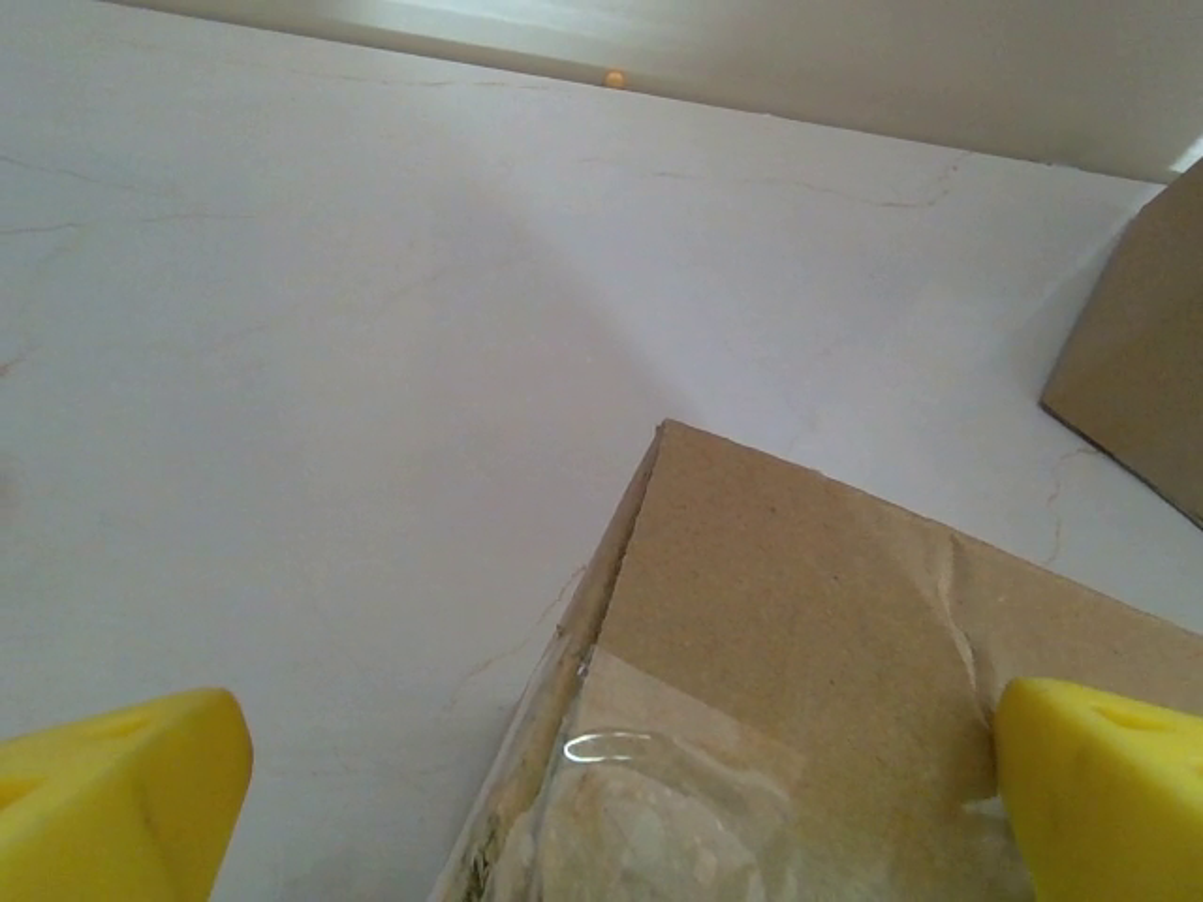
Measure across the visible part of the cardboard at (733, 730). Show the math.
Actual size ≈ 6.2 cm
Edge pixels: (549, 651), (1015, 853)
Size in pixels = √((1015 - 549)² + (853 - 651)²) = 508 px
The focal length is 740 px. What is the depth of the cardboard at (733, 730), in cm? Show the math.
Depth = focal length × actual size / size in pixels = 740 × 6.2 / 508 = 9.0 cm
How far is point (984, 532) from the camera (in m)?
0.311
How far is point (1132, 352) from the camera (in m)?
0.317
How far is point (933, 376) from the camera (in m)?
0.354
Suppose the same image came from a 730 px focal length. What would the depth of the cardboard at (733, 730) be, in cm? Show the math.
Depth = focal length × actual size / size in pixels = 730 × 6.2 / 508 = 8.9 cm
